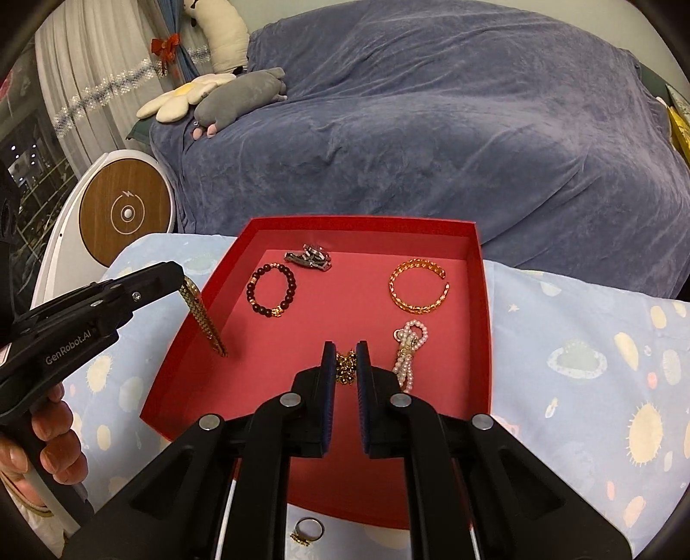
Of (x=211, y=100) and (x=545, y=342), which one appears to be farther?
(x=211, y=100)

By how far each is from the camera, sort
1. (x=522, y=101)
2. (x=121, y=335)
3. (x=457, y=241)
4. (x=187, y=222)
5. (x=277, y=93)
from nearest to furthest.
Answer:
1. (x=457, y=241)
2. (x=121, y=335)
3. (x=522, y=101)
4. (x=277, y=93)
5. (x=187, y=222)

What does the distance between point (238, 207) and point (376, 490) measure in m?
0.966

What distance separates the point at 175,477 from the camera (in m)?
0.043

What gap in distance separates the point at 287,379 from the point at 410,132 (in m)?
0.613

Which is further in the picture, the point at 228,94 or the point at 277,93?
the point at 277,93

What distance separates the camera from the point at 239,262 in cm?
26.9

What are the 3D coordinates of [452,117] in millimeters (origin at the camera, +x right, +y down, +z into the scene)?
(272, -414, 543)

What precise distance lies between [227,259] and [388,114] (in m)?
0.605

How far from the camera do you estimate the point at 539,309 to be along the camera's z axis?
0.194 meters

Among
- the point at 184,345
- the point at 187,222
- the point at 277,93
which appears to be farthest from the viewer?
the point at 187,222

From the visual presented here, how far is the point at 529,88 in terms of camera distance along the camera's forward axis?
0.571 meters

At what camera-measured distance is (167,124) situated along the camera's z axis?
31.38 inches

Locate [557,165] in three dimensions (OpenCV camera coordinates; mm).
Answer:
(517, -280, 446)

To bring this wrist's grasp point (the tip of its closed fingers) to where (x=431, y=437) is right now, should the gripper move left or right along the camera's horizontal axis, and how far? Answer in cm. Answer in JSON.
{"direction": "right", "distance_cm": 2.2}

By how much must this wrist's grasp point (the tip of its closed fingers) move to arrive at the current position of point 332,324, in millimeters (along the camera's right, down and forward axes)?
(-13, 3, 105)

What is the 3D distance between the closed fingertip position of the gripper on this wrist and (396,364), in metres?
0.073

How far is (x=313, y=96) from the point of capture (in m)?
0.872

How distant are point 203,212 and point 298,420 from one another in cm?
113.2

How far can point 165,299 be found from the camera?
0.972 ft

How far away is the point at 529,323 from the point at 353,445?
177 mm

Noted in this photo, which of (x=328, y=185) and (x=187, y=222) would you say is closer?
(x=328, y=185)

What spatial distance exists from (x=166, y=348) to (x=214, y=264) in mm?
127

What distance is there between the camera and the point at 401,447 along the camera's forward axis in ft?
0.214

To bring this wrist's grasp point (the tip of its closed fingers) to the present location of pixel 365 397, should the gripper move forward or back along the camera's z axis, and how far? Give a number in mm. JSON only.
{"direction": "back", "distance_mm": 47}

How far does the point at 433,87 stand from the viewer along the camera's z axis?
0.703 m

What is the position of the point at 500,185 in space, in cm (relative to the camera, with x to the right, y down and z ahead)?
(37.5, -23.0, 53.5)
